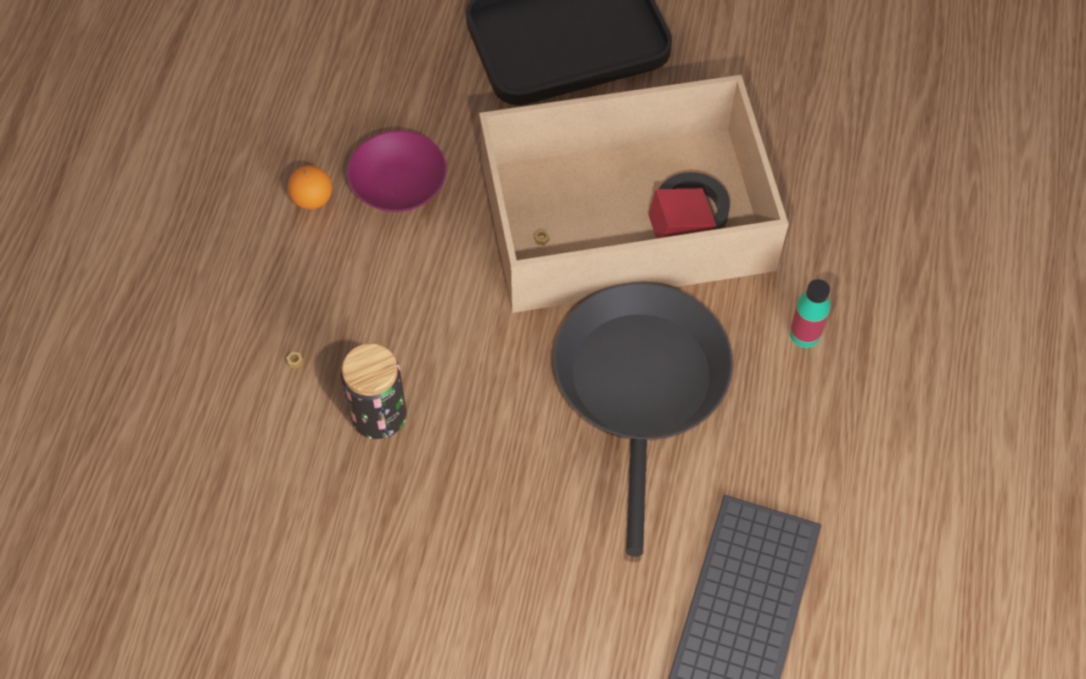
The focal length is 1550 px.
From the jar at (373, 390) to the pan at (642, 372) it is thirty-nine centimetres.
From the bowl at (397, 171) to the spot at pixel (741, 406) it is sixty-two centimetres.
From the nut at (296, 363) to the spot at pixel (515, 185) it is forty-two centimetres.
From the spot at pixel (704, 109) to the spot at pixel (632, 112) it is eleven centimetres.
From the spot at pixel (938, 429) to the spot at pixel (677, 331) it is thirty-seven centimetres.
